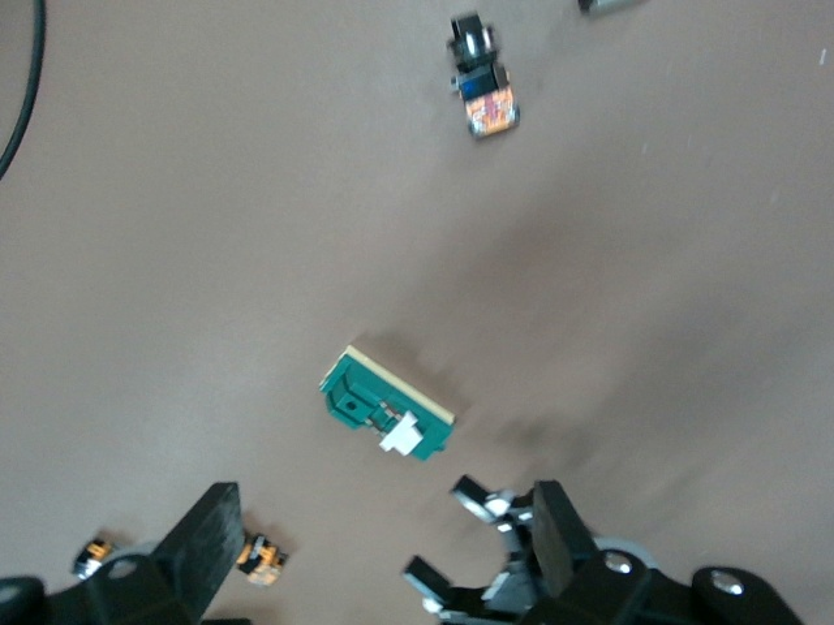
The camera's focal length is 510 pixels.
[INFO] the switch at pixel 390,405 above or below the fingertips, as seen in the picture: above
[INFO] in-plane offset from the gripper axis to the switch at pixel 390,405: 0.012 metres left, 0.050 metres down
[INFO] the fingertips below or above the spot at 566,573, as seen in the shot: above
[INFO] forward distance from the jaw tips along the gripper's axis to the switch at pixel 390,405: 0.266 metres
